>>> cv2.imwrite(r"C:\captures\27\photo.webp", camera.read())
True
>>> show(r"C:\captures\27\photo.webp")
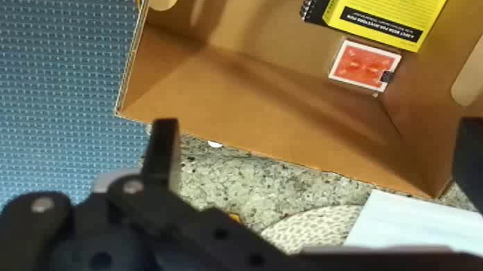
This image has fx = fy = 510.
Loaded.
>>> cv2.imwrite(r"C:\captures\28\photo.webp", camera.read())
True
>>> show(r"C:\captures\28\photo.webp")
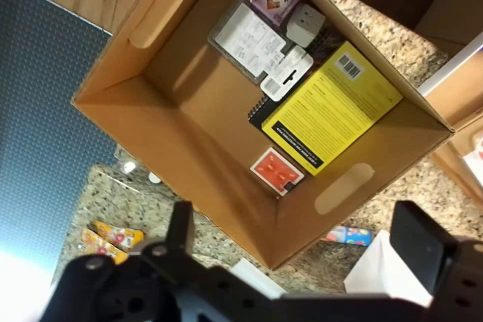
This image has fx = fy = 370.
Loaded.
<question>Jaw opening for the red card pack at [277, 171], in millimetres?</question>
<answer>The red card pack at [277, 171] is roughly 65mm across.</answer>
